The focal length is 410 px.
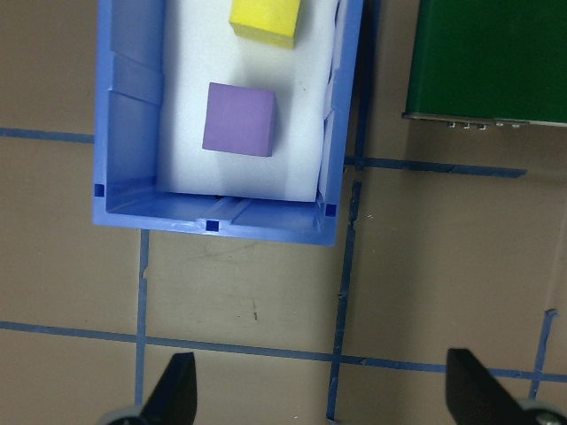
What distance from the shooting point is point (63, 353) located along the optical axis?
51.5cm

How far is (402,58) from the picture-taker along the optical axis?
1.429 ft

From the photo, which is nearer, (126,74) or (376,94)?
(126,74)

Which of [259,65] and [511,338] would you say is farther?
[511,338]

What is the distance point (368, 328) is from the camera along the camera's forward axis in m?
0.485

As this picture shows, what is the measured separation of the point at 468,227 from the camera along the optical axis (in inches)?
18.08

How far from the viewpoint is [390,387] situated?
1.621 feet

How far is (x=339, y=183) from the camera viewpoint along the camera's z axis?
324 millimetres

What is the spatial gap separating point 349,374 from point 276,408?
0.101 meters

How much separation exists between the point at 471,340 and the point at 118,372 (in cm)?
43.2

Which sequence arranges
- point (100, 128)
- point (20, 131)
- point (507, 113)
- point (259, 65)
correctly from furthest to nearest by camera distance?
1. point (20, 131)
2. point (259, 65)
3. point (507, 113)
4. point (100, 128)

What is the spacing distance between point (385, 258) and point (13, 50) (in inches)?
19.02

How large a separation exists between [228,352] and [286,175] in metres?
0.232

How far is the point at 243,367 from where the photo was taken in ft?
1.647

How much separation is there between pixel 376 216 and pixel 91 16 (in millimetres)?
385

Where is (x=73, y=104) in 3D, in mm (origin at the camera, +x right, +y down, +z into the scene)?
(-242, -124, 466)

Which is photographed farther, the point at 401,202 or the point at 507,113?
the point at 401,202

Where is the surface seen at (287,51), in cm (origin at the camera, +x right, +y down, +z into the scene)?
(0.0, -16.4, 41.6)

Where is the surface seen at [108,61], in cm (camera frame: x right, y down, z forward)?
(-14.2, -12.0, 32.4)

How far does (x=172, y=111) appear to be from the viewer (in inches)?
16.90

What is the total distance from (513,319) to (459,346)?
0.226 ft

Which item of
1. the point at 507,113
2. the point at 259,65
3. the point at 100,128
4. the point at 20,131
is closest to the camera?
the point at 100,128

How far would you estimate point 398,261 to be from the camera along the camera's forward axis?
1.542 ft
